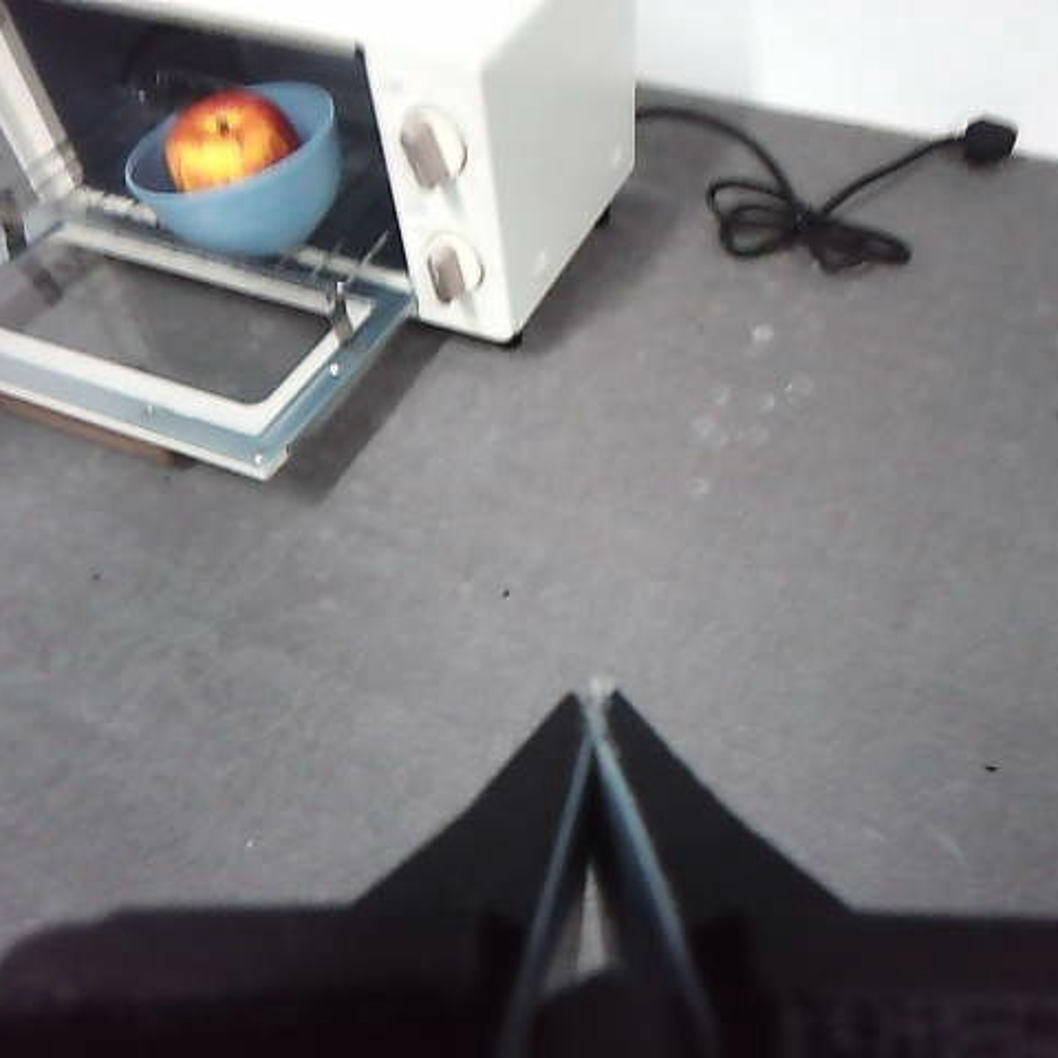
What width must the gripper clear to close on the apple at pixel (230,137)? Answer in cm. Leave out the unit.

7

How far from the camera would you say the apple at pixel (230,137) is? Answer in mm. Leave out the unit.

531

